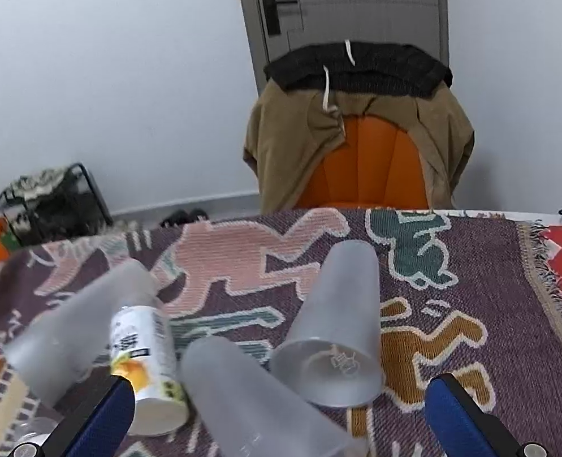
Relative to the camera, the spot at (518, 139) sits at a depth of 0.92 m.
Compared with the spot at (436, 22), the spot at (16, 139) is farther from the lens by 0.33 m.
The distance separating the spot at (436, 22) and the spot at (181, 12) is roughly 1.11 m.
